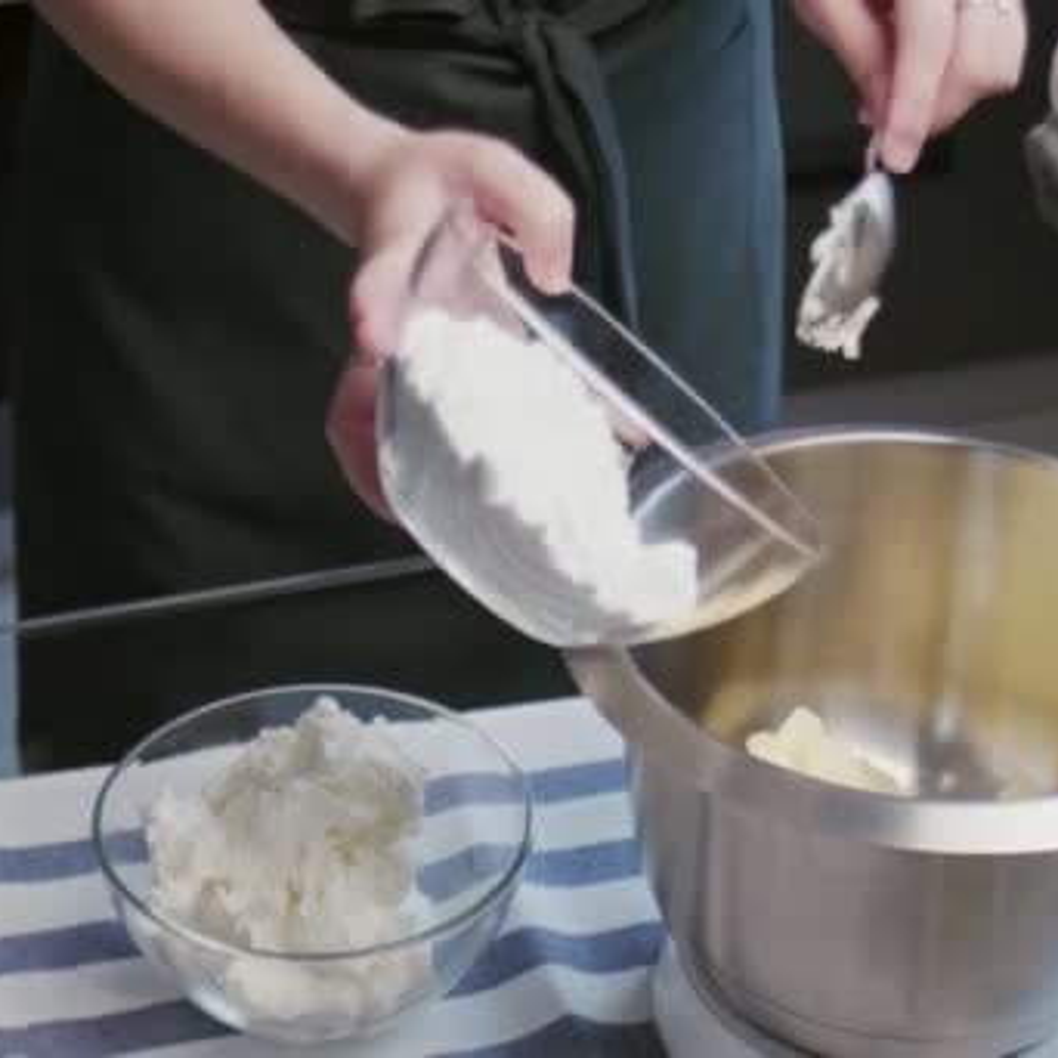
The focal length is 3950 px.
- longest dimension the glass bowl at [654, 447]
- It measures roughly 0.14m.
- What's the grasp width for the white cream at [298, 870]?
- Just about 0.10m.
- Quick one: the metal spoon or the mixer bowl rim, which is farther out from the camera?
- My answer is the metal spoon.
